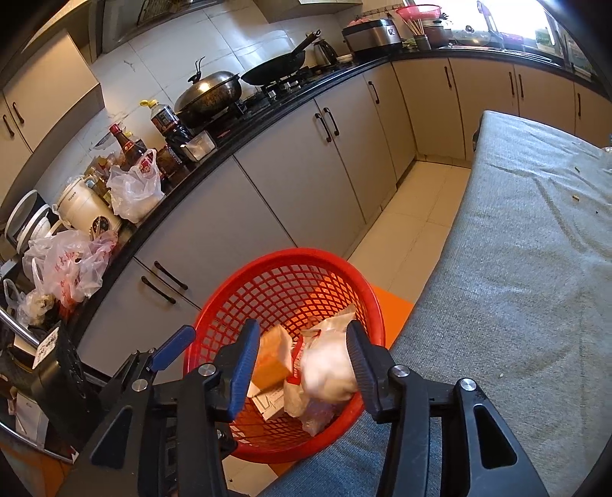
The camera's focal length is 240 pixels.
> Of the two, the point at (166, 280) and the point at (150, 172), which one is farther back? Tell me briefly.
The point at (166, 280) lies farther out.
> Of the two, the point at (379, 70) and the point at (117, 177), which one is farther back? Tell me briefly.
The point at (379, 70) lies farther out.
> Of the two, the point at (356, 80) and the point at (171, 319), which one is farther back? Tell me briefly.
The point at (356, 80) lies farther out.
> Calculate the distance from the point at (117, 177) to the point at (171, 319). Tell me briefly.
About 45.5 cm, straight-line.
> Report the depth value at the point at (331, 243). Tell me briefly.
Close to 101.2 cm.
